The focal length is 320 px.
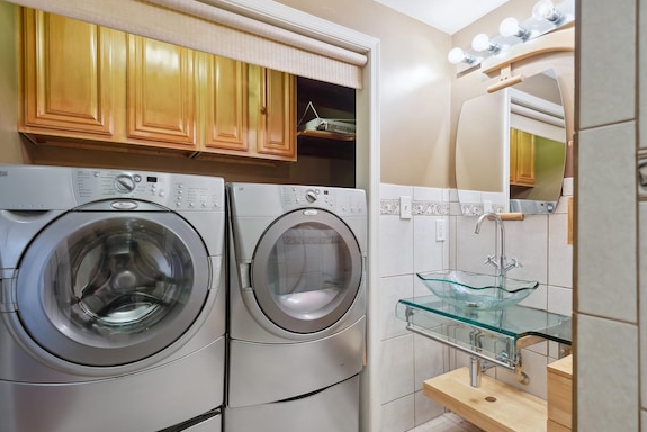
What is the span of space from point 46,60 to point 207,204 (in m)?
0.97

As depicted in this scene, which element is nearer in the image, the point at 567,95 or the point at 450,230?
the point at 567,95

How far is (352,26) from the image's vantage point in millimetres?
1586

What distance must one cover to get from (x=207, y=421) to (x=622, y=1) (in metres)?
1.57

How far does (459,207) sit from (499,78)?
723 millimetres

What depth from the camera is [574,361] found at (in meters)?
0.40

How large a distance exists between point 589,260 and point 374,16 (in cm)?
166

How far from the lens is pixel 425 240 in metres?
1.85

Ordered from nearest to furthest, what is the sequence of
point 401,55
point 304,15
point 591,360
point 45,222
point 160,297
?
point 591,360
point 45,222
point 160,297
point 304,15
point 401,55

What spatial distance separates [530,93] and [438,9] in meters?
0.66

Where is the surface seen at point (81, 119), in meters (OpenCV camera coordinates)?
(-1.08, -0.43, 1.45)

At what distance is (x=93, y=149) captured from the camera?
5.67 ft

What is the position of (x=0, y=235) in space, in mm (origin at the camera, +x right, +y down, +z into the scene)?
(-908, 56, 911)

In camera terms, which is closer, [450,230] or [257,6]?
[257,6]

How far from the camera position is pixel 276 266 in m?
1.38

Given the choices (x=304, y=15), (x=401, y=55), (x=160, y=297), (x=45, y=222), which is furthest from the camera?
(x=401, y=55)

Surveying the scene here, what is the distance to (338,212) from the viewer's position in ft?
4.90

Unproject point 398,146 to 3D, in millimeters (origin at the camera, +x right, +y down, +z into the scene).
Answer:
(410, -374, 1742)

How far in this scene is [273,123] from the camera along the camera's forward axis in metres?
1.90

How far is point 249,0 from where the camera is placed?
1302mm

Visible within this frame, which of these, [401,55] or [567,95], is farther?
[401,55]

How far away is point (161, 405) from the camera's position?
44.7 inches

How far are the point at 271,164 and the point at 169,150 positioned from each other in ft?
2.13
